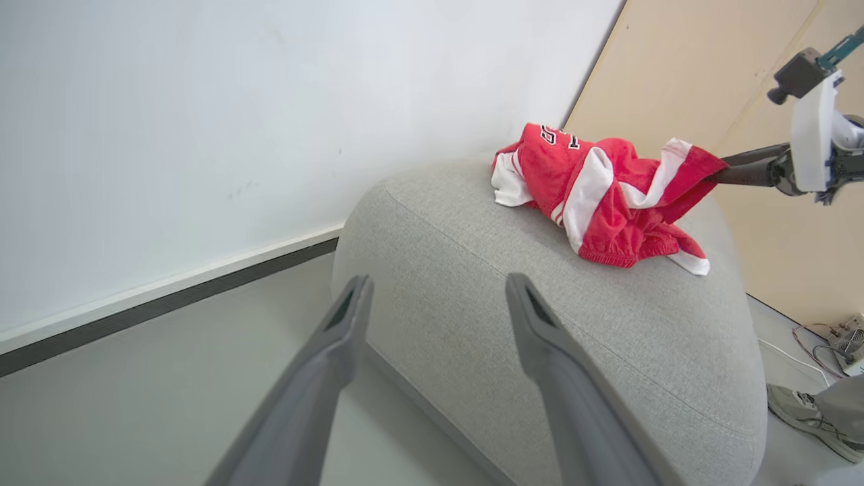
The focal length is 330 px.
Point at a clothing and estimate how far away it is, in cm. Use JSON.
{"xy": [613, 194], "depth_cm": 34.7}
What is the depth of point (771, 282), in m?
1.204
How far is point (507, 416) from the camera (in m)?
0.370
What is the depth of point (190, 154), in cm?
44.5
